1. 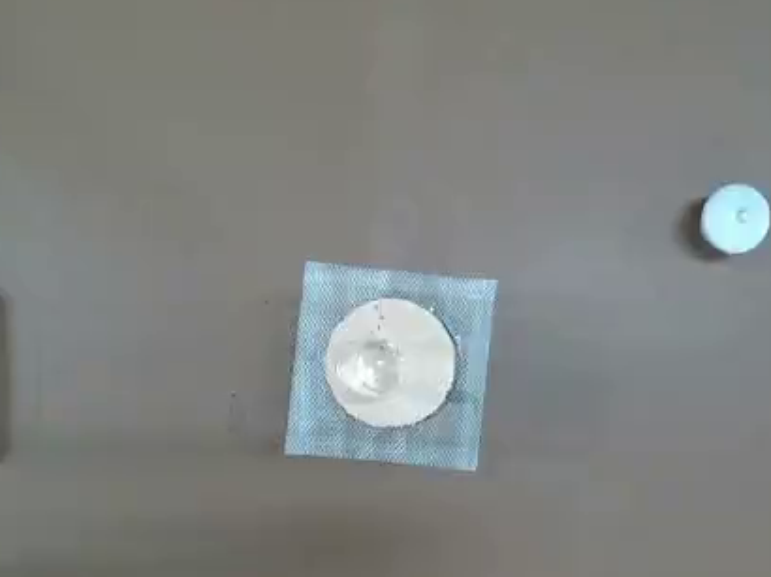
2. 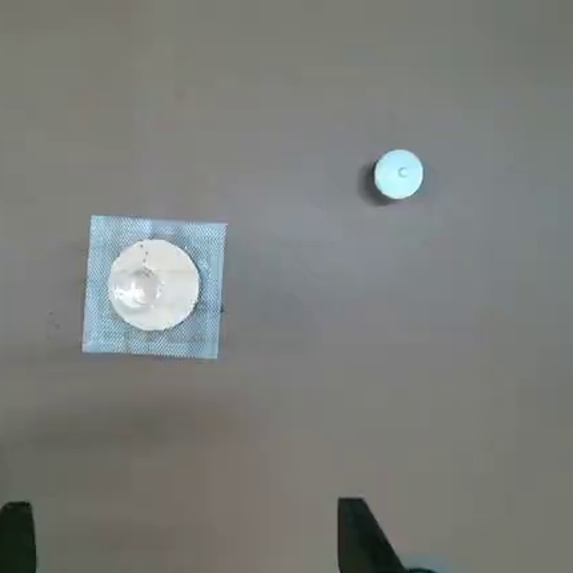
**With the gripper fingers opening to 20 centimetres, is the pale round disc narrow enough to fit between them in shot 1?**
yes

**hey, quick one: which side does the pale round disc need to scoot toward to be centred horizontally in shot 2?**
right

